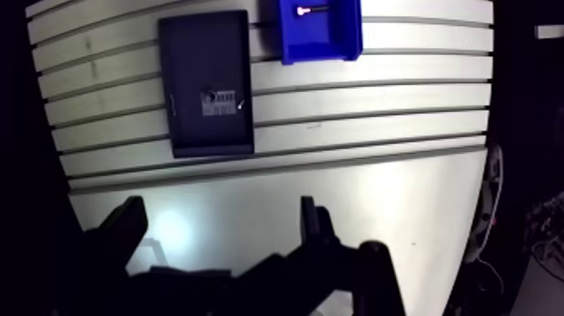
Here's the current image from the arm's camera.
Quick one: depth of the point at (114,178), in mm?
The depth is 514 millimeters.
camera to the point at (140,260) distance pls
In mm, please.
Somewhere near 576 millimeters.
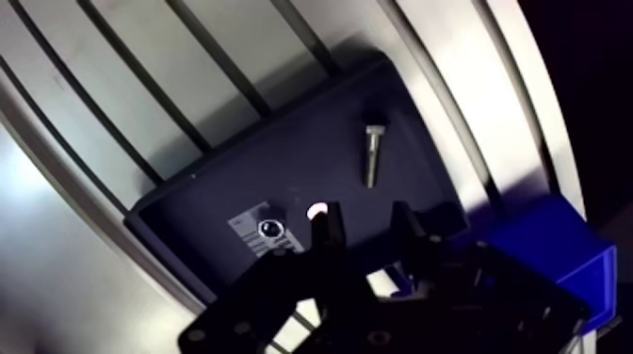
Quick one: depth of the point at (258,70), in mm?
The depth is 211 millimeters.
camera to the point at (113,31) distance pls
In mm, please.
Somewhere near 207 millimeters.
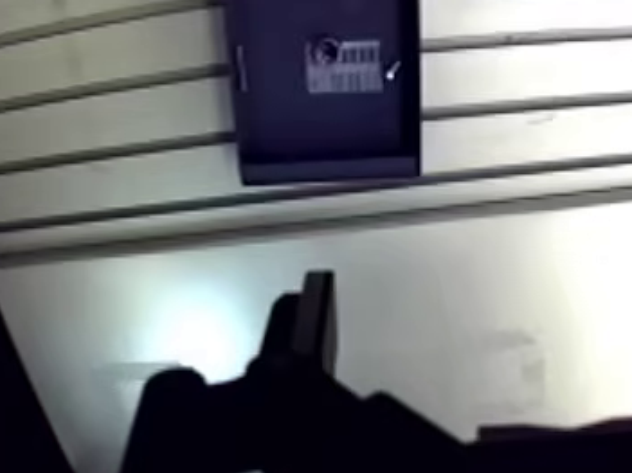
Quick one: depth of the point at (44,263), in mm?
The depth is 538 millimeters.
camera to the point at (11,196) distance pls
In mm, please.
Somewhere near 523 millimeters.
